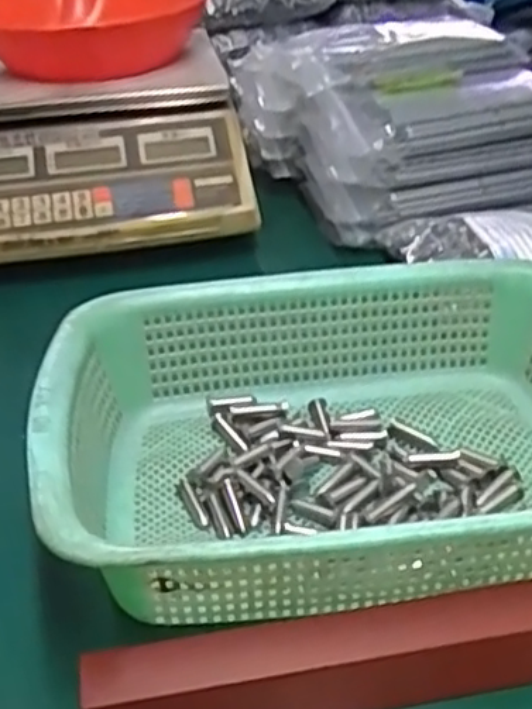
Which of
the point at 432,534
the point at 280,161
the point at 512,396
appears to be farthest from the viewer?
the point at 280,161

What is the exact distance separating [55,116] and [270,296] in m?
0.30

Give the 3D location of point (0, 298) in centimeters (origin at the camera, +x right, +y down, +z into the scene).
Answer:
(-20.6, -4.2, 65.4)

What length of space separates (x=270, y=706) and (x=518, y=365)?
0.28 metres

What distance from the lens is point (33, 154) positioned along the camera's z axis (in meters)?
0.68

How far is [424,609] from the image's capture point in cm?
32.7

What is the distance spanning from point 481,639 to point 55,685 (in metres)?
0.22

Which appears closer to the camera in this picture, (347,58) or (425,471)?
(425,471)

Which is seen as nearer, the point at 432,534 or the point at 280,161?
the point at 432,534

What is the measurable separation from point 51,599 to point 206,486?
99mm

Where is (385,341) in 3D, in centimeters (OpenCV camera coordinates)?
(7.3, -0.7, 50.5)

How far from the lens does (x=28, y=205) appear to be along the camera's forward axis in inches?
25.87

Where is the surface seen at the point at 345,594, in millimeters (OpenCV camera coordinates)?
(34, 103, 347)

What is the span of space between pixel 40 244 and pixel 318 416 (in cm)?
28.3

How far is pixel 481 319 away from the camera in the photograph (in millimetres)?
499

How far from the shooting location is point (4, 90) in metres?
0.70

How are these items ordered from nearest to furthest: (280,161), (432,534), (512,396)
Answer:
(432,534)
(512,396)
(280,161)

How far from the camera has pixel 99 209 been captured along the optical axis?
2.176ft

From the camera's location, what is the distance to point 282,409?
0.49m

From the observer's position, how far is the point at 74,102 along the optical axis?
689mm

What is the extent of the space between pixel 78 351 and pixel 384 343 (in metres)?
0.18

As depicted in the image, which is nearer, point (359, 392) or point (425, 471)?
point (425, 471)

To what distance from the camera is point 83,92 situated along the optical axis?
696 mm
